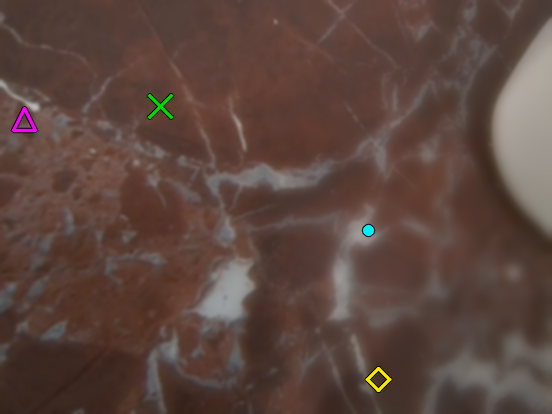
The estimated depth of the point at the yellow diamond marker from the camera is 16.0 cm.
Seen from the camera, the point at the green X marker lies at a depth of 16.5 cm.
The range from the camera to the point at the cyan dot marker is 17.3 cm.
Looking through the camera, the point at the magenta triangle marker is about 15.4 cm away.
